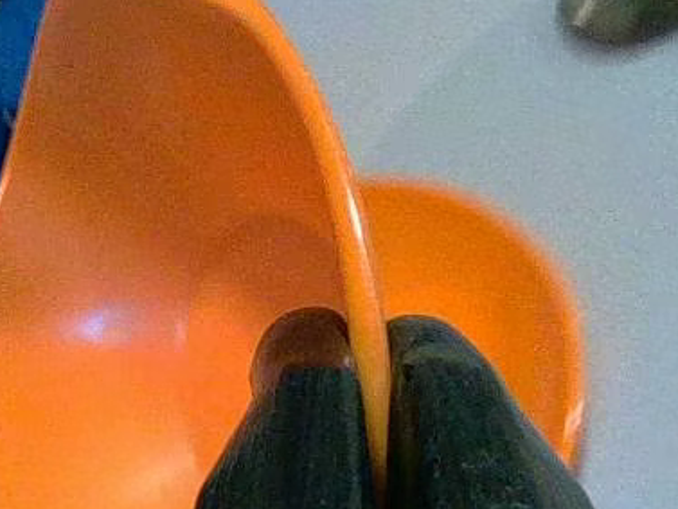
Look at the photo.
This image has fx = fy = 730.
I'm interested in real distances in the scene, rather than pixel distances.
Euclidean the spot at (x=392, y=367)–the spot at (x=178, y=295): 125 mm
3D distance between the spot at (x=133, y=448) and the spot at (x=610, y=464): 132 mm
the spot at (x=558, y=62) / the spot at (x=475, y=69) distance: 43 mm
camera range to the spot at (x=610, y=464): 202 mm
